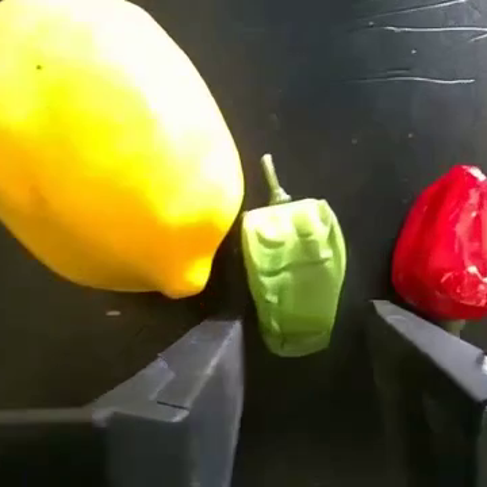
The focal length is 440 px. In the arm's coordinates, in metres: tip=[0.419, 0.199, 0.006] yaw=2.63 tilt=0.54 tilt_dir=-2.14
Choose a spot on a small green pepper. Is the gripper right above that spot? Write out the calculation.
Small green pepper: at (294, 245)
Where the gripper would land: (316, 319)
Error right in the image ≈ -0.007 m
Error up in the image ≈ 0.014 m
Image right, in the arm's axes = (cos(yaw), sin(yaw)) = (cos(2.63), sin(2.63)) = (-0.872, 0.490)
Image up, in the arm's axes = (-sin(yaw), cos(yaw)) = (-0.490, -0.872)
Move = error right * image right + error up * image up = -0.007 * (-0.872, 0.490) + 0.014 * (-0.490, -0.872) = (-0.001, -0.016) m
Goal = tip + move = (0.419, 0.199) + (-0.001, -0.016) = (0.418, 0.183) m
Distance to move = sqrt((-0.001)^2 + (-0.016)^2) = 0.016 m
Lined up (within 0.02 m)? 0.016 < 0.02, so yes
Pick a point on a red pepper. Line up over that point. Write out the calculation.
Red pepper: at (461, 252)
Where the gripper would land: (316, 319)
Error right in the image ≈ 0.034 m
Error up in the image ≈ 0.015 m
Image right, in the arm's axes = (cos(yaw), sin(yaw)) = (cos(2.63), sin(2.63)) = (-0.872, 0.490)
Image up, in the arm's axes = (-sin(yaw), cos(yaw)) = (-0.490, -0.872)
Move = error right * image right + error up * image up = 0.034 * (-0.872, 0.490) + 0.015 * (-0.490, -0.872) = (-0.037, 0.004) m
Goal = tip + move = (0.419, 0.199) + (-0.037, 0.004) = (0.382, 0.203) m
Distance to move = sqrt((-0.037)^2 + 0.004^2) = 0.037 m
Already lined up (within 0.02 m)? 0.037 >= 0.02, so no
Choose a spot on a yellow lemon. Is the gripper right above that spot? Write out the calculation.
Yellow lemon: at (83, 122)
Where the gripper would land: (316, 319)
Error right in the image ≈ -0.044 m
Error up in the image ≈ 0.031 m
Image right, in the arm's axes = (cos(yaw), sin(yaw)) = (cos(2.63), sin(2.63)) = (-0.872, 0.490)
Image up, in the arm's axes = (-sin(yaw), cos(yaw)) = (-0.490, -0.872)
Move = error right * image right + error up * image up = -0.044 * (-0.872, 0.490) + 0.031 * (-0.490, -0.872) = (0.023, -0.049) m
Goal = tip + move = (0.419, 0.199) + (0.023, -0.049) = (0.442, 0.150) m
Distance to move = sqrt(0.023^2 + (-0.049)^2) = 0.054 m
Lined up (within 0.02 m)? 0.054 >= 0.02, so no
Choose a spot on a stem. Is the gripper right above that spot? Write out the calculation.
Stem: at (272, 176)
Where the gripper would land: (316, 319)
Error right in the image ≈ -0.011 m
Error up in the image ≈ 0.038 m
Image right, in the arm's axes = (cos(yaw), sin(yaw)) = (cos(2.63), sin(2.63)) = (-0.872, 0.490)
Image up, in the arm's axes = (-sin(yaw), cos(yaw)) = (-0.490, -0.872)
Move = error right * image right + error up * image up = -0.011 * (-0.872, 0.490) + 0.038 * (-0.490, -0.872) = (-0.009, -0.039) m
Goal = tip + move = (0.419, 0.199) + (-0.009, -0.039) = (0.410, 0.160) m
Distance to move = sqrt((-0.009)^2 + (-0.039)^2) = 0.040 m
Lined up (within 0.02 m)? 0.040 >= 0.02, so no
